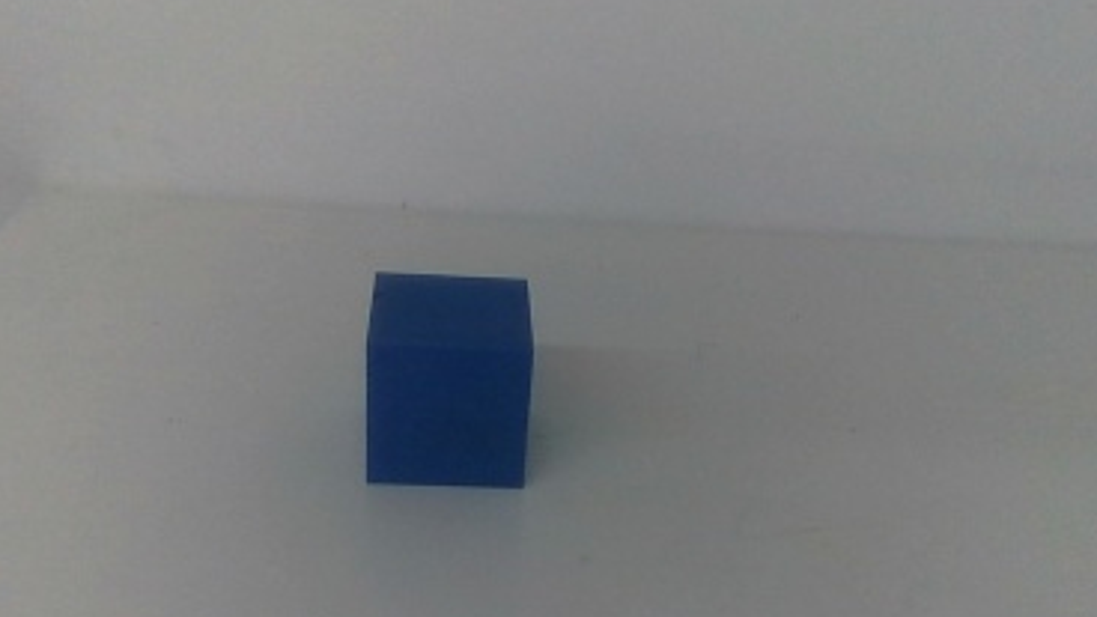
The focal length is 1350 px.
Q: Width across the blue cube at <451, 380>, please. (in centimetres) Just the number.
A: 5.1
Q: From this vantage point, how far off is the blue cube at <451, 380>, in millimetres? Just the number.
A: 414
